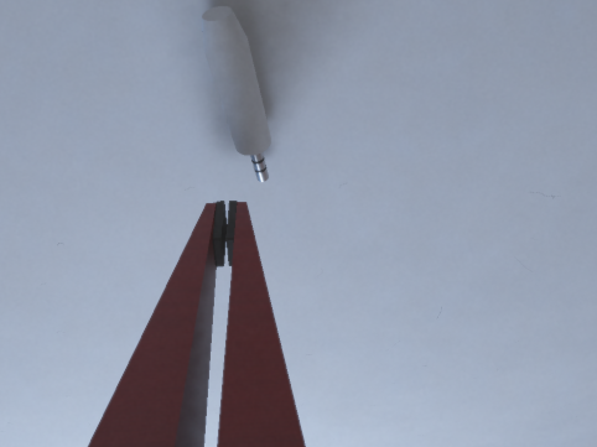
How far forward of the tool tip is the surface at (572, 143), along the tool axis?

1.5 centimeters along the approach axis.

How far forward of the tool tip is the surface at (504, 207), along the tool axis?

2.0 centimeters along the approach axis.

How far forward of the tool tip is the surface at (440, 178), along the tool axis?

1.6 centimeters along the approach axis.

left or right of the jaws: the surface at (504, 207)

The answer is right.

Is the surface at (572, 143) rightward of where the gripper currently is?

yes

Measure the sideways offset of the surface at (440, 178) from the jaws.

About 6.6 centimeters to the right, I think.

